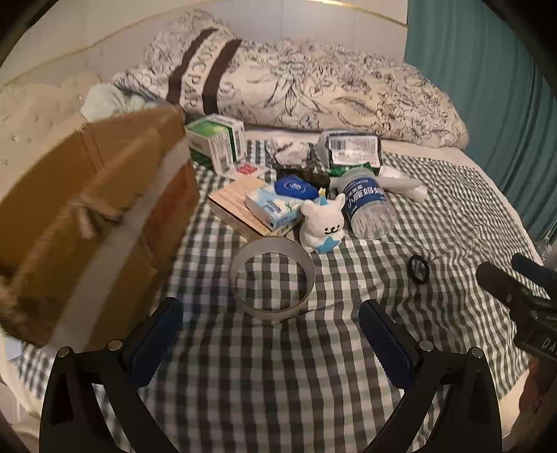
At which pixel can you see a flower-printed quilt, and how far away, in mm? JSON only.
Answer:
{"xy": [313, 86], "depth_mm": 409}

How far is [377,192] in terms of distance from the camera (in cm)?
23.5

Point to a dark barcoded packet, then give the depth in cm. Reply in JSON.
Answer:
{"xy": [350, 146], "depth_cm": 36.5}

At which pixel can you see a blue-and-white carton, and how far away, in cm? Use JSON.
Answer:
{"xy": [273, 207], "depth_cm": 21.9}

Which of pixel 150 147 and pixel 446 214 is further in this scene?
pixel 446 214

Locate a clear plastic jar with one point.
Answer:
[367,205]

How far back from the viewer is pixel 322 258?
0.240 m

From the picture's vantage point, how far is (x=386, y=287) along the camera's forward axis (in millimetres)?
205

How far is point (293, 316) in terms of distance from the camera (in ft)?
0.643

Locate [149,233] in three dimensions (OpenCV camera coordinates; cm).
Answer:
(-10.9, -0.5, 17.2)

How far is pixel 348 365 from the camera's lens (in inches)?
6.15

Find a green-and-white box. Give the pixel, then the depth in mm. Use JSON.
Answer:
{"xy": [218, 140], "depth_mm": 320}

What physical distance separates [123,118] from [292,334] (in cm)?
33.9

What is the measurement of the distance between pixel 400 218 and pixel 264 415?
317mm

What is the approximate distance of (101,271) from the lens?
0.352ft

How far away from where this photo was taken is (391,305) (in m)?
0.199

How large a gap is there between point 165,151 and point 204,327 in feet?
0.564

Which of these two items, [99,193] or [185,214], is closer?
[99,193]

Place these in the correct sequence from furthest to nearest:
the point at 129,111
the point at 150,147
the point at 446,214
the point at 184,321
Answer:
the point at 129,111 → the point at 446,214 → the point at 184,321 → the point at 150,147

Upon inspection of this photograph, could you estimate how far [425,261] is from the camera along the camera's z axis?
226mm

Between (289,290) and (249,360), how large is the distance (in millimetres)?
82

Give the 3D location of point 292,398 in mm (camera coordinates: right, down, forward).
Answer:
(18, 128, 137)

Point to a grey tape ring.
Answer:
(272, 277)
